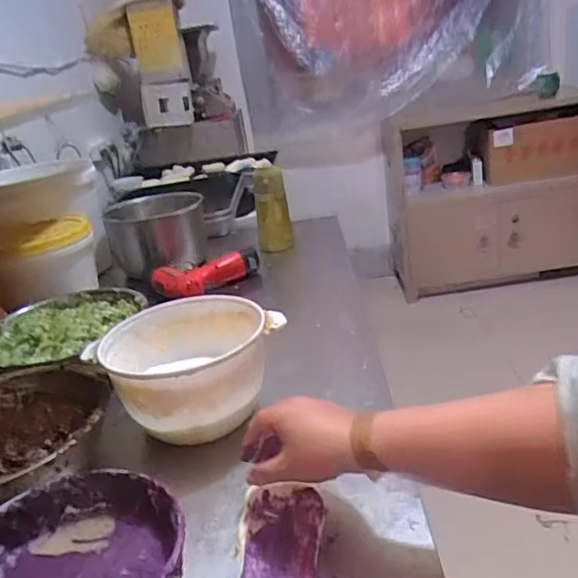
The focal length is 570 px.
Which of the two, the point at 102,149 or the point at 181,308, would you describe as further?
the point at 102,149

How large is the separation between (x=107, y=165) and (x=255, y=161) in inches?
24.68

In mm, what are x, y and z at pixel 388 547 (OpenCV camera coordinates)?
(84, 218, 482)

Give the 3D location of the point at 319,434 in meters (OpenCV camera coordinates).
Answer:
(0.024, 0.117, 0.458)

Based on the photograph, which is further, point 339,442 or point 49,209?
point 49,209

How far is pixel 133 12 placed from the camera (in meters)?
2.326

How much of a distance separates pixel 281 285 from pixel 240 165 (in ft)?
4.184

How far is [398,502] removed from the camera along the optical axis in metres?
0.527

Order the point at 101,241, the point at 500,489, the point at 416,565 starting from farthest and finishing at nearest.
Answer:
the point at 101,241
the point at 416,565
the point at 500,489

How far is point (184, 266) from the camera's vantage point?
1.198 metres

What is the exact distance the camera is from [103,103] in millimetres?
2479

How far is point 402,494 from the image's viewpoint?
1.744 feet

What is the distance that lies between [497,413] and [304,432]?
14.8 cm

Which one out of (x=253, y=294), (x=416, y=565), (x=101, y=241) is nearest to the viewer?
(x=416, y=565)

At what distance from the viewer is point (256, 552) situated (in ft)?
1.606

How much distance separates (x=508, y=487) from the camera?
1.351 feet

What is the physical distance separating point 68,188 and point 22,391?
0.609 metres

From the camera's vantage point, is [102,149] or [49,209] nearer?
[49,209]

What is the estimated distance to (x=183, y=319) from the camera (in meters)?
0.734

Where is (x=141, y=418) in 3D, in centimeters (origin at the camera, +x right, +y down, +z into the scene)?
(-16.1, 14.1, 62.3)

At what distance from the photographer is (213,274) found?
109.9cm

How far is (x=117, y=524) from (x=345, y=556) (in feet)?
0.636

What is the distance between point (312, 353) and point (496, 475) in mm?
426
